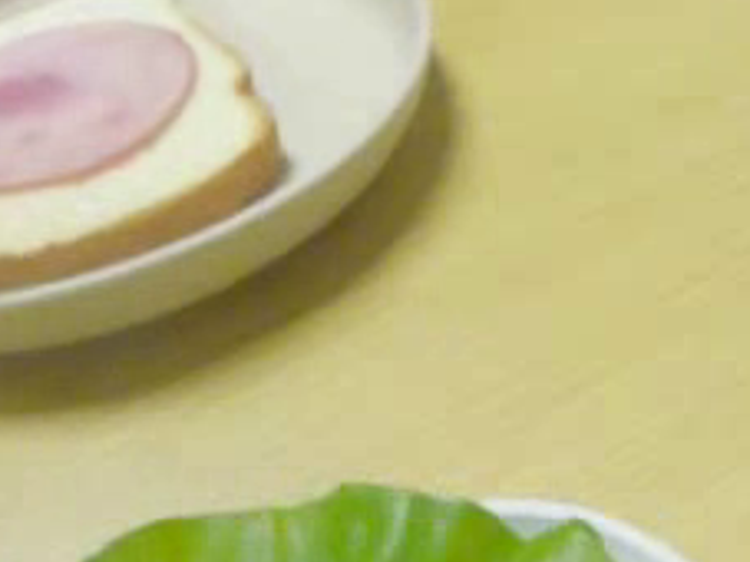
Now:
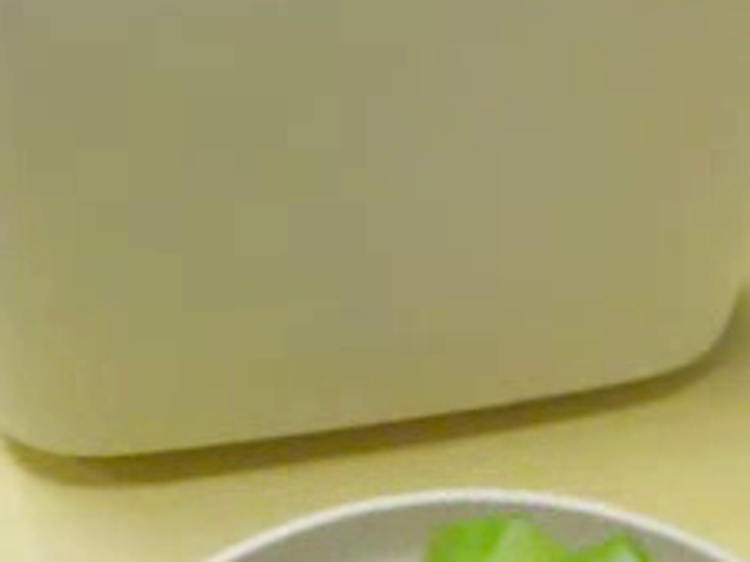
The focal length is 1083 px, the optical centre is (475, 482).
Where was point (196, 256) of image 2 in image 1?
out of view
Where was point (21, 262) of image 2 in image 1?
out of view
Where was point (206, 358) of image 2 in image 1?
out of view
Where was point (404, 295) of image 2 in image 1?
out of view
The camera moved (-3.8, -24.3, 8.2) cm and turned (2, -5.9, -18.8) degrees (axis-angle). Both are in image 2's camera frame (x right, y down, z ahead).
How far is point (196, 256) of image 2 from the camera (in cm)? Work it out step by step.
Match in image 1: out of view, so can't triangulate
Estimated depth ≈ 21.9 cm
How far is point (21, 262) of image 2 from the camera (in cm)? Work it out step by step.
Match in image 1: out of view, so can't triangulate
Estimated depth ≈ 20.9 cm
